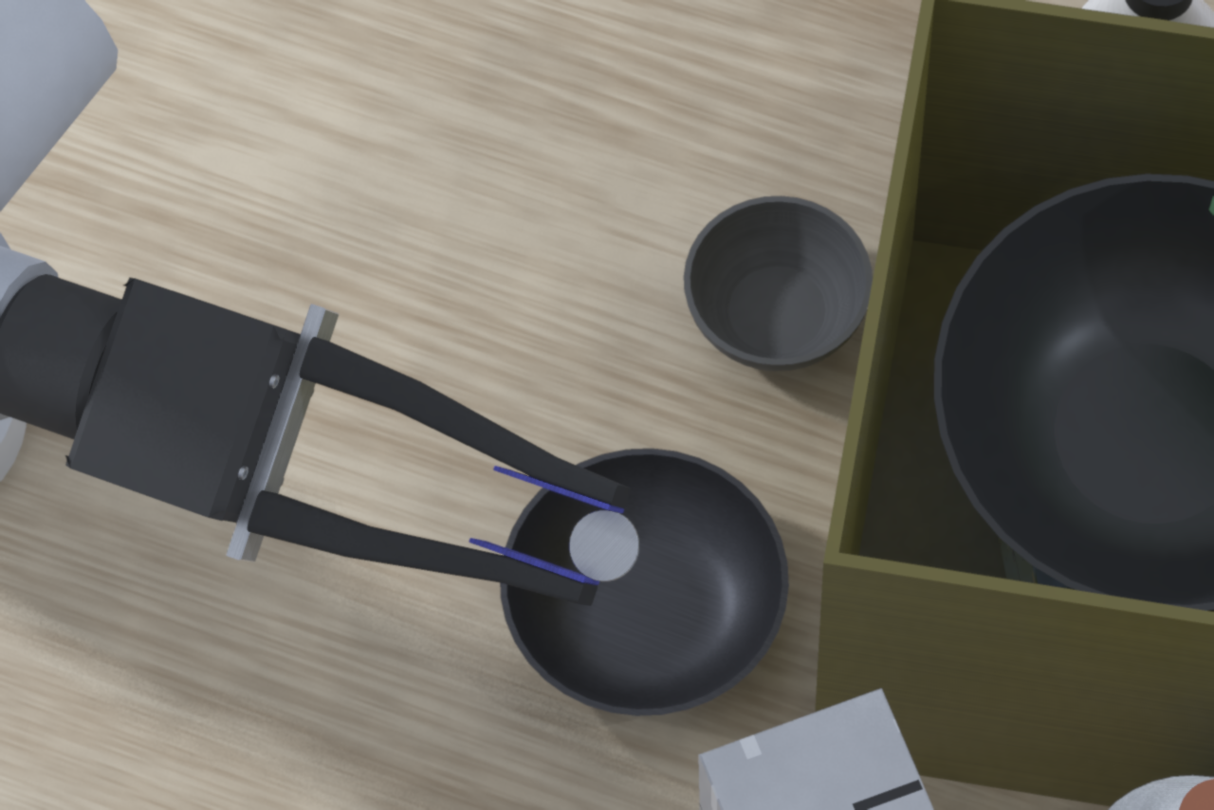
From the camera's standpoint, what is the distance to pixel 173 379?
1421 mm

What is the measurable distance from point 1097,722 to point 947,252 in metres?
0.284

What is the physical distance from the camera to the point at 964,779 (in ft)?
5.705

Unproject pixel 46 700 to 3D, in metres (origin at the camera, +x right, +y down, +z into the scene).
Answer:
(-0.246, 0.130, 1.770)

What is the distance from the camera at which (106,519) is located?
5.925 feet

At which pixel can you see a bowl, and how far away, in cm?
[778,283], 184.2 cm

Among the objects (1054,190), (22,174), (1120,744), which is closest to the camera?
(22,174)

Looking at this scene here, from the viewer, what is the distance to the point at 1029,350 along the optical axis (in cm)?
168.9

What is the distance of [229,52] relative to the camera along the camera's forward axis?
1905 mm

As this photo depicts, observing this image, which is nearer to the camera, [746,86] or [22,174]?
[22,174]

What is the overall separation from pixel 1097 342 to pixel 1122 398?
0.026 metres

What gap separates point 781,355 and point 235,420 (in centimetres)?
46.2

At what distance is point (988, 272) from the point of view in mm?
1663

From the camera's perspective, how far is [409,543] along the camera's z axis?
1.409 m

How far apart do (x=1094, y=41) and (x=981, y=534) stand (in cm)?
24.5

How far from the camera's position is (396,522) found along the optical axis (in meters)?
1.802

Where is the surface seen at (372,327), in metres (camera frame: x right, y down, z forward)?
(-0.107, -0.035, 1.843)

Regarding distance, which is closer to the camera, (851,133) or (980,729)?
(980,729)
